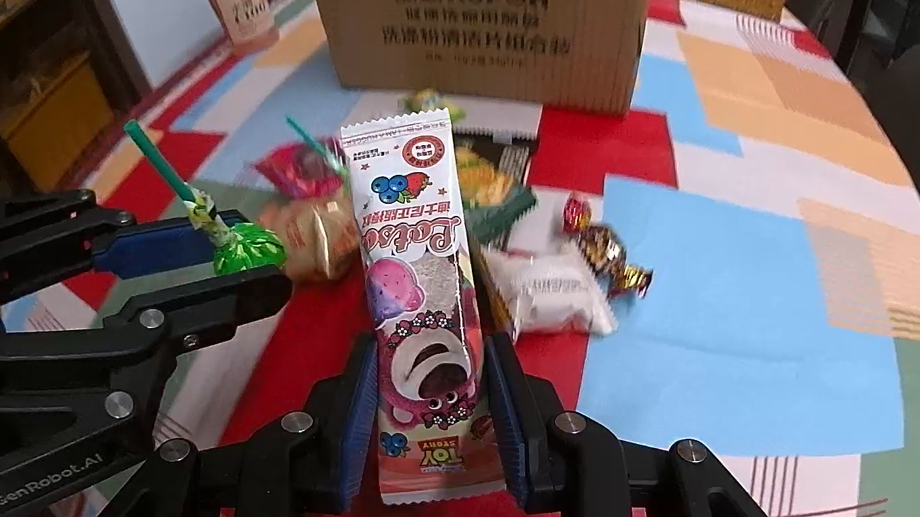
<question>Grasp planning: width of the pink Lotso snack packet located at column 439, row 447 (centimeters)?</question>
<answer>2.9 centimeters.</answer>
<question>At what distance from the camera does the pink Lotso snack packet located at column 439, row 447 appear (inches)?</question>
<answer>4.0 inches.</answer>
